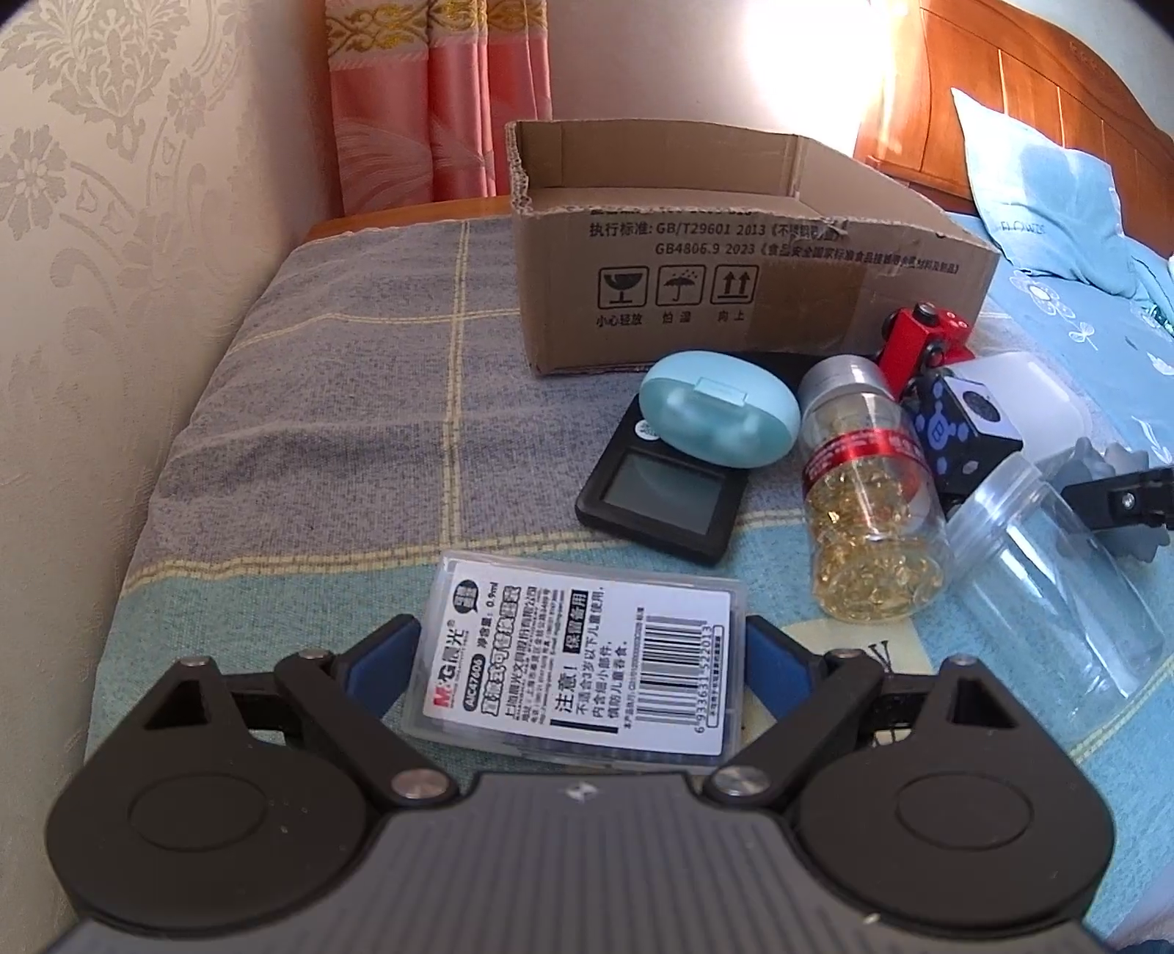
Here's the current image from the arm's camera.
1. Measure the width of the teal oval case at (719, 409) from the image. Use m. A rough figure will do.
0.06 m
2. Tell me which of the teal oval case at (719, 409) and the labelled plastic case at (548, 660) sits nearer to the lens.
the labelled plastic case
